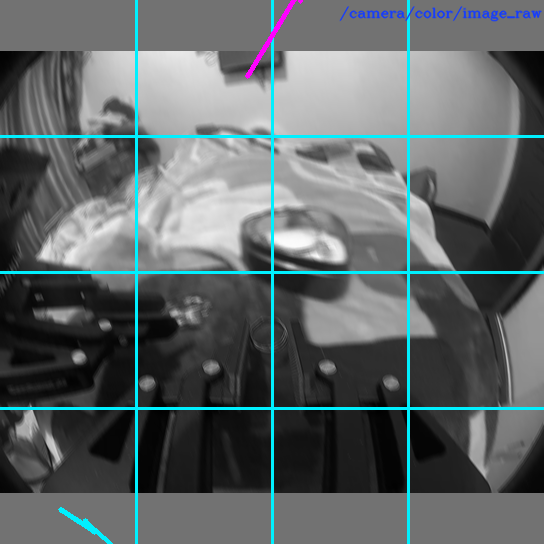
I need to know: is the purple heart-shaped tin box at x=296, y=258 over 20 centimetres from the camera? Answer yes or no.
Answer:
No.
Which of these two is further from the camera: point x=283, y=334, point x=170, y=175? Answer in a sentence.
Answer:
My answer is point x=170, y=175.
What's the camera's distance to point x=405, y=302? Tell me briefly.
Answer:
Roughly 14.6 centimetres.
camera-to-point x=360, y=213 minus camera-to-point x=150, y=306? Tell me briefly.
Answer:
Roughly 11.2 centimetres farther from the camera.
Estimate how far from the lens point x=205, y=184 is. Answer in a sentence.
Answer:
I'd estimate 32.6 centimetres.
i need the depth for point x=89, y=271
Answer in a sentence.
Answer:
The depth is 11.9 centimetres.
